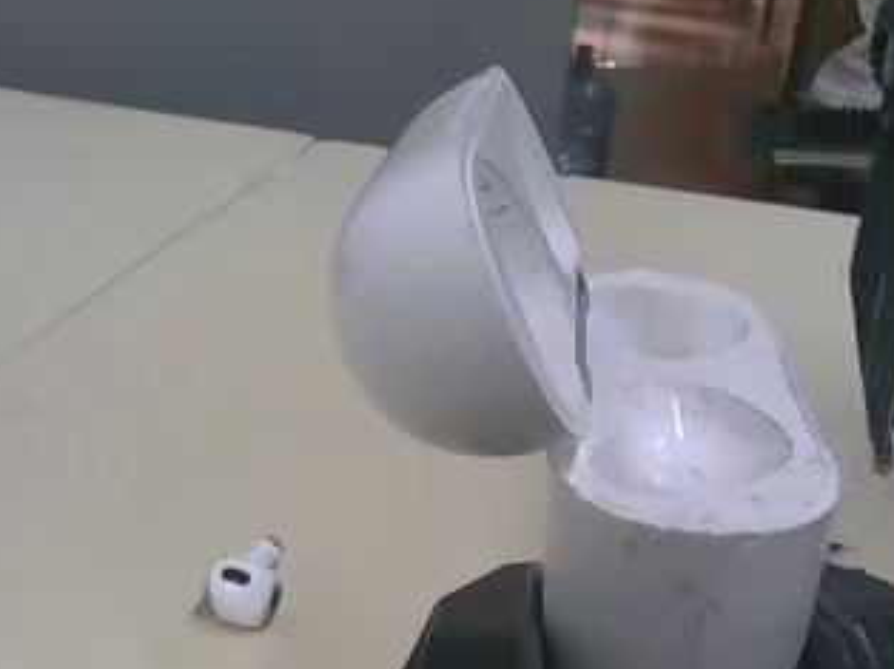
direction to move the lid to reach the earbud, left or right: left
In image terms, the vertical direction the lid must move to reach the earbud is down.
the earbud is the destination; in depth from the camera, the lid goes farther
